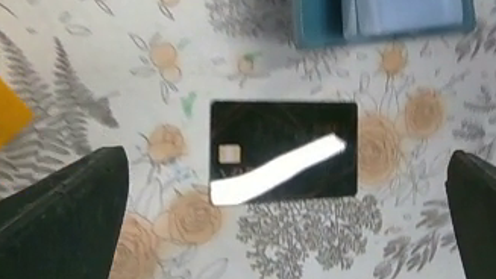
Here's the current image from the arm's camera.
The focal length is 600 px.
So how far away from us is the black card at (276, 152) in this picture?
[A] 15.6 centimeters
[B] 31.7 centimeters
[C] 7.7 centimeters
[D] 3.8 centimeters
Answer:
[B]
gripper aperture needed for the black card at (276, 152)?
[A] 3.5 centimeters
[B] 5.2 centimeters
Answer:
[B]
